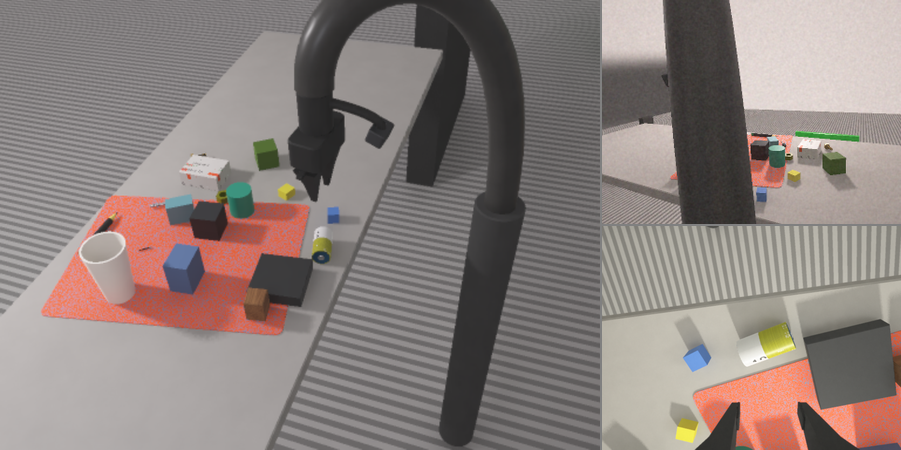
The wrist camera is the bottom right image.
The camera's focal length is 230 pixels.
Estimate how far the surface at (769, 251) lies from the box at pixel (852, 364) in the physical scene. Roughly is fine. Spell it out.
Eighty-two centimetres
So which is further, the battery at pixel (765, 344) or the surface at (813, 252)?
The surface at (813, 252)
Identify the one closer to the camera: the surface at (823, 414) or the box at pixel (852, 364).
The box at pixel (852, 364)
camera distance: the surface at (847, 276) less than the block at pixel (697, 358)? Write 1 for yes and 0 for no.
0
The surface at (625, 234) — depth? Roughly is fine. Spell it out.
Ninety-nine centimetres
Kindly provide the distance between the block at pixel (697, 358) and the surface at (625, 234). Roughly is fine. Spell it out.
Ninety-eight centimetres
Is the camera more than 10 centimetres away from the surface at (846, 337)? Write 1 for yes and 0 for no.
1
